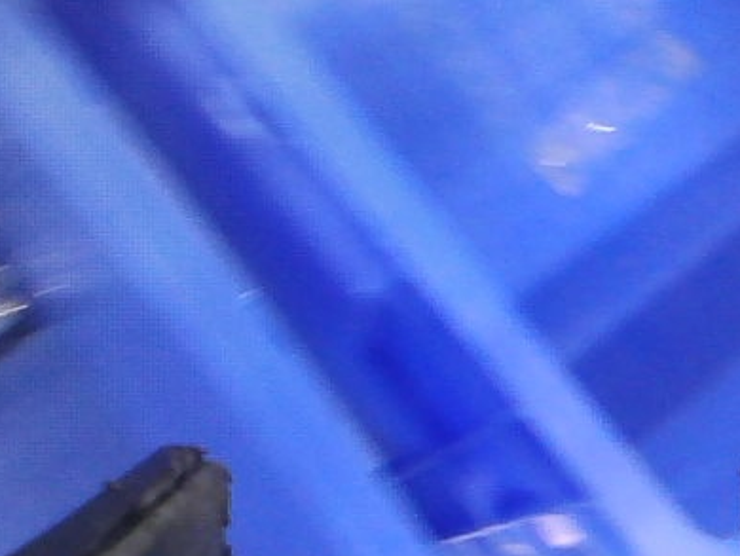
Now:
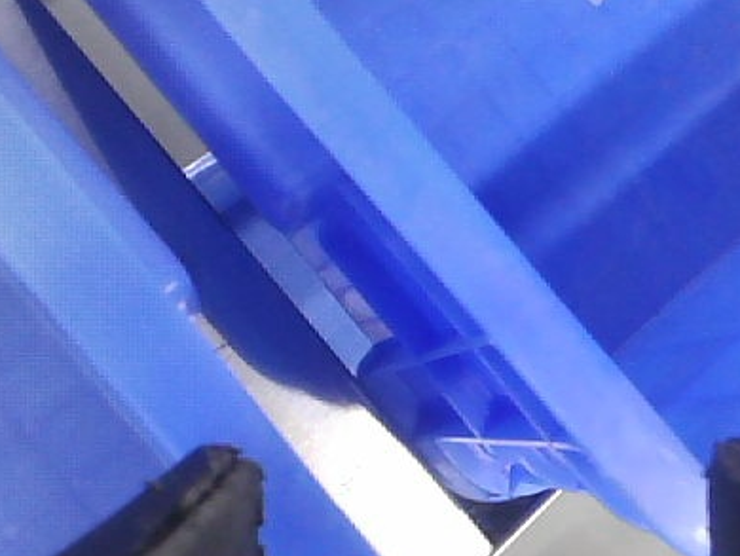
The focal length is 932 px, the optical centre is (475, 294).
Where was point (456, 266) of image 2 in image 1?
[497, 353]
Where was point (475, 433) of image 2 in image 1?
[481, 527]
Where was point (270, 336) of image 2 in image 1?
hidden
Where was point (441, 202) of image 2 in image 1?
[487, 305]
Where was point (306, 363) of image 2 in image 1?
hidden
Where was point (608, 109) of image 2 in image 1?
[580, 279]
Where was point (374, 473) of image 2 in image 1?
out of view
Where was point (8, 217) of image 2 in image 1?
[184, 292]
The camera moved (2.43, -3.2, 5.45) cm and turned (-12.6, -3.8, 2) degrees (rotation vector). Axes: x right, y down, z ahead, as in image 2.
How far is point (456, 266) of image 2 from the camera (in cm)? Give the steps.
Match in image 1: (497, 353)
Lens distortion: small
With the camera's turn undone = (497, 353) rotated by (12.6, 3.8, -2) degrees = (558, 145)
Shift in y = 145 - 266 = -121 px
Pixels from centre = 145 - 294 = -149 px
Depth = (focal length * move down - pixels from centre * move ahead) / shift = (932 * (-3.2) - (-149) * 5.45) / (-121) = (-2982.4 - (-812.05)) / (-121) = -2170.35 / (-121) = 17.9 cm
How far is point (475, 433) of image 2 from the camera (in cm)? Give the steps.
Match in image 1: (481, 527)
Lens distortion: small
With the camera's turn undone = (481, 527) rotated by (12.6, 3.8, -2) degrees = (546, 316)
Shift in y = 316 - 433 = -117 px
Pixels from centre = 316 - 294 = 22 px
Depth = (focal length * move down - pixels from centre * move ahead) / shift = (932 * (-3.2) - 22 * 5.45) / (-117) = (-2982.4 - 119.9) / (-117) = -3102.3 / (-117) = 26.5 cm
